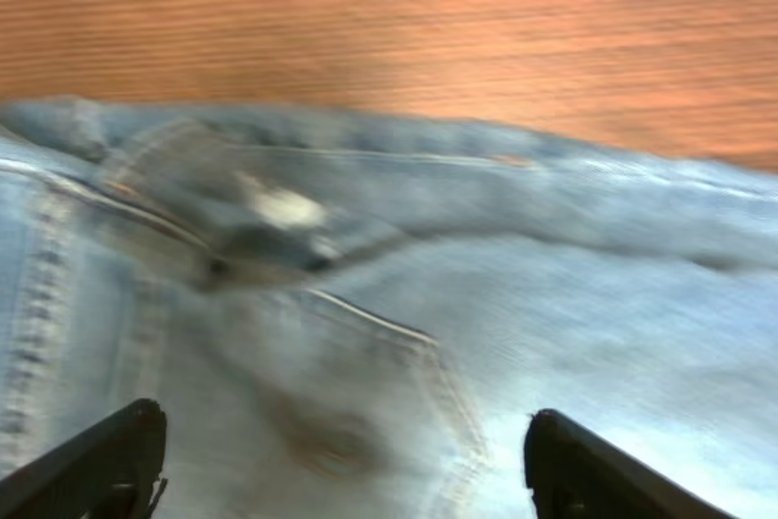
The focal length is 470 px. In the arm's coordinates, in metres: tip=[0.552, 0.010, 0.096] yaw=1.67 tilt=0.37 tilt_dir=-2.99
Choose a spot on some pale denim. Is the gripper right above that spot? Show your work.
Pale denim: at (365, 281)
Going straight down, the gripper lands at: (351, 320)
Error right in the image ≈ 0.006 m
Error up in the image ≈ 0.017 m
Image right, in the arm's axes = (cos(yaw), sin(yaw)) = (cos(1.67), sin(1.67)) = (-0.099, 0.995)
Image up, in the arm's axes = (-sin(yaw), cos(yaw)) = (-0.995, -0.099)
Move = error right × image right + error up × image up = 0.006 × (-0.099, 0.995) + 0.017 × (-0.995, -0.099) = (-0.018, 0.004) m
New position = tip + move = (0.552, 0.010) + (-0.018, 0.004) = (0.534, 0.014) m
Length of the move = √((-0.018)² + 0.004²) = 0.018 m
Lined up (within 0.02 m)? 0.018 < 0.02, so yes
